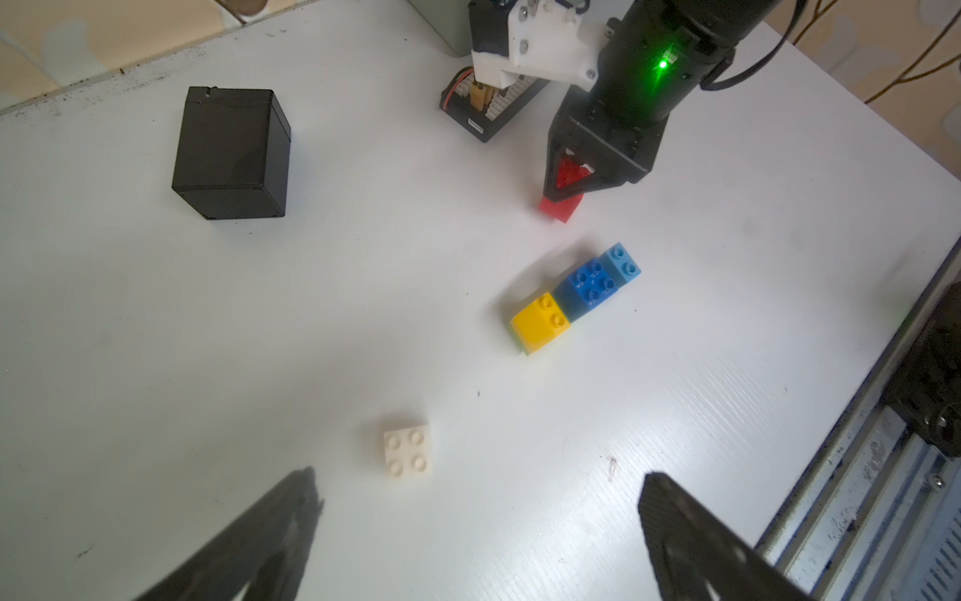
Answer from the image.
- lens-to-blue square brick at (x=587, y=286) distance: 268 millimeters.
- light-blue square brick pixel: (x=621, y=260)
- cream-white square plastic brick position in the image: (x=409, y=451)
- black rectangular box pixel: (x=231, y=151)
